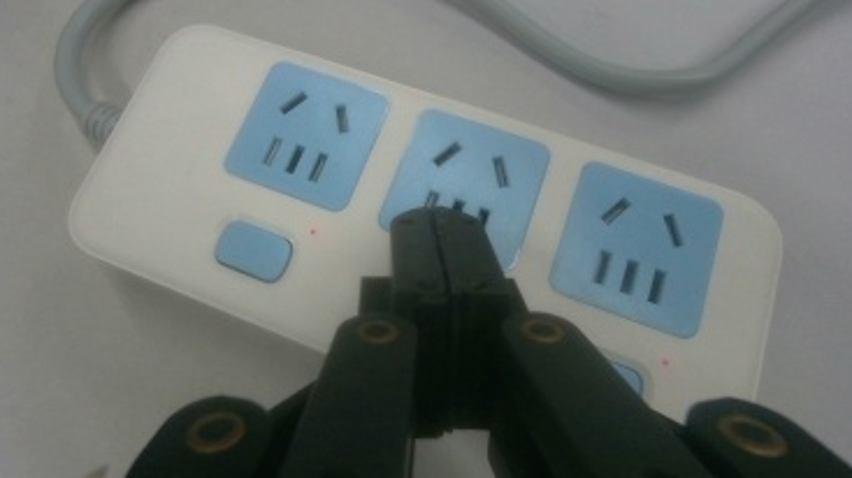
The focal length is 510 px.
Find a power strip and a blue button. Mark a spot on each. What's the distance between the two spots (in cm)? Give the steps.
Power strip: pixel (272, 149), depth ≈ 12.8 cm
Blue button: pixel (251, 247), depth ≈ 12.1 cm
Difference in the image plane ≈ 2.5 cm
Depth difference = 12.8 - 12.1 = 0.7 cm
Straight-line distance = sqrt(difference in the image plane^2 + depth difference^2) = sqrt(2.5^2 + 0.7^2) = 2.6 cm
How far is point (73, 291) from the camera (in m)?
0.150
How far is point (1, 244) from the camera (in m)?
0.155
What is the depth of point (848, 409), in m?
0.133
